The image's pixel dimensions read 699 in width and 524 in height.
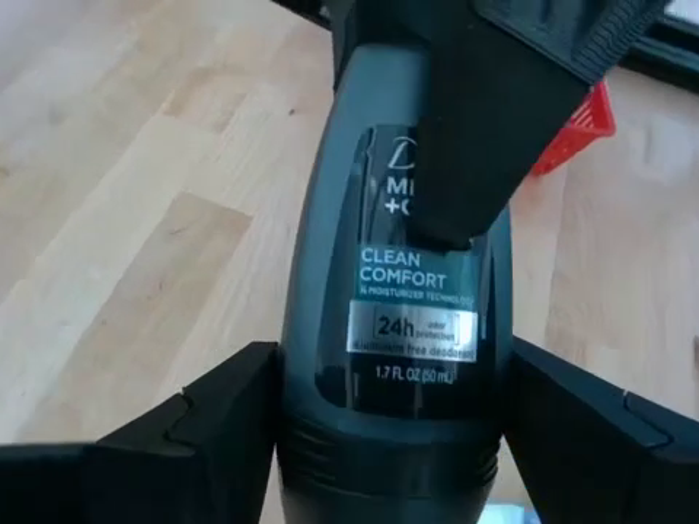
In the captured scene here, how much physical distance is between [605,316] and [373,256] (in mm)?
261

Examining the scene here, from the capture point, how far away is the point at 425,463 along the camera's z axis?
8.1cm

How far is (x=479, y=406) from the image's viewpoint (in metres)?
0.084

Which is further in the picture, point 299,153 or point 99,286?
point 299,153

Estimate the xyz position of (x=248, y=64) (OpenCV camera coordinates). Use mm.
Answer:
(-76, -148, 353)

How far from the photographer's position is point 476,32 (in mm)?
75

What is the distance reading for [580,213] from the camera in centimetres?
33.1

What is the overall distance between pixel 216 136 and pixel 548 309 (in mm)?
240

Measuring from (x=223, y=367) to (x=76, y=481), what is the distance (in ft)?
0.162

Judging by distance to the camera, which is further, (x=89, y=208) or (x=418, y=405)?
(x=89, y=208)

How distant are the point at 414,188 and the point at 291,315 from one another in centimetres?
3.3

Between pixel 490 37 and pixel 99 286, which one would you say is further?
pixel 99 286

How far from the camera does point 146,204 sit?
0.918ft

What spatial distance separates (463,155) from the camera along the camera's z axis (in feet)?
0.266

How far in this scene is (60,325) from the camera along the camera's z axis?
0.237 m

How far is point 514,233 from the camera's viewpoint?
0.312 metres

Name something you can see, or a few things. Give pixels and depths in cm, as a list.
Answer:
- dark deodorant bottle (414,313): 8.3 cm

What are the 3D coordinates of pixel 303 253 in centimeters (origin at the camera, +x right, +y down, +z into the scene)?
(-0.9, -0.1, 8.9)
